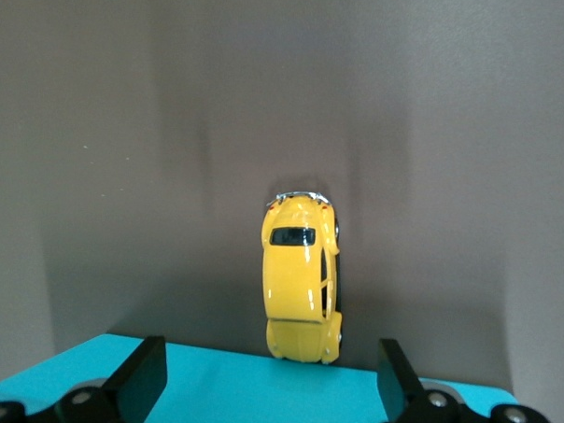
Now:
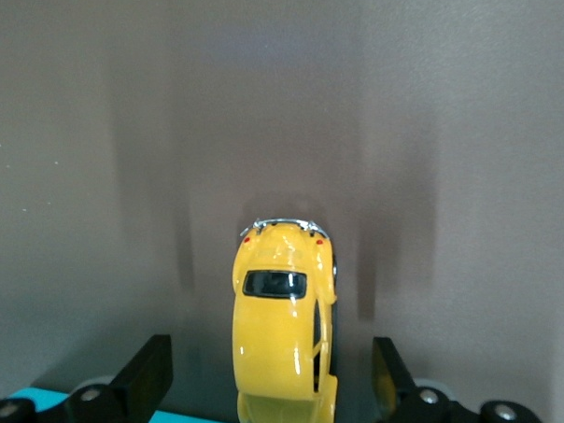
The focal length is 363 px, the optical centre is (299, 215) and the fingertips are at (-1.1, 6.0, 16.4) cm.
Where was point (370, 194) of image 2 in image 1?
[361, 172]
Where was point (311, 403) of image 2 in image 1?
[321, 327]
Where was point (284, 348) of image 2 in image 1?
[299, 281]
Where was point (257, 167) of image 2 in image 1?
[276, 154]
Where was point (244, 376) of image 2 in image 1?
[271, 303]
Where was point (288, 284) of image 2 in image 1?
[302, 236]
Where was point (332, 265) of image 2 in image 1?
[335, 226]
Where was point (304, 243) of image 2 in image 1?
[314, 208]
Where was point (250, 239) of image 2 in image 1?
[274, 207]
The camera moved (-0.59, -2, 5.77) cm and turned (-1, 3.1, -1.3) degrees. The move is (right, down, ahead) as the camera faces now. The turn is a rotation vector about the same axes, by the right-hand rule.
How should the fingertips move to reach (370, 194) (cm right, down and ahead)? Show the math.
Same point in image 1: (361, 172)
Lens distortion: small
Without the rotation = (361, 172) rotated by (1, -3.1, 1.3) degrees = (342, 167)
Disparity in x = 342 − 370 = -28 px
Pixels from centre = 342 − 299 = 43 px
Depth = (focal length × move right − pixels from centre × move ahead) ÷ disparity = (363 × (-0.59) − 43 × 5.77) ÷ (-28) = (-214.17 − 248.11) ÷ (-28) = -462.28 ÷ (-28) = 16.5 cm
Right of the camera = (x − centre x) × depth ÷ focal length = (370 − 299) × 16.5 ÷ 363 = 3.2 cm
Down from the camera = (y − centre y) × depth ÷ focal length = (194 − 215) × 16.5 ÷ 363 = -1.0 cm
From the fingertips = (right, down, depth) − fingertips = (3.2, -1.0, 16.5) − (-1.1, 6.0, 16.4) = (4.3, -7.0, 0.1) cm
Between the fingers? no
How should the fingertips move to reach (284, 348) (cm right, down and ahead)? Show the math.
Same point in image 1: (299, 281)
Lens distortion: small
Without the rotation = (299, 281) rotated by (1, -3.1, 1.3) degrees = (278, 274)
Disparity in y = 274 − 348 = -74 px
Pixels from centre = 274 − 215 = 59 px
Depth = (focal length × move down − pixels from centre × move ahead) ÷ disparity = (363 × (-2) − 59 × 5.77) ÷ (-74) = (-726 − 340.43) ÷ (-74) = -1066.43 ÷ (-74) = 14.4 cm
Right of the camera = (x − centre x) × depth ÷ focal length = (284 − 299) × 14.4 ÷ 363 = -0.6 cm
Down from the camera = (y − centre y) × depth ÷ focal length = (348 − 215) × 14.4 ÷ 363 = 5.3 cm
From the fingertips = (right, down, depth) − fingertips = (-0.6, 5.3, 14.4) − (-1.1, 6.0, 16.4) = (0.5, -0.7, -2.0) cm
Between the fingers? yes
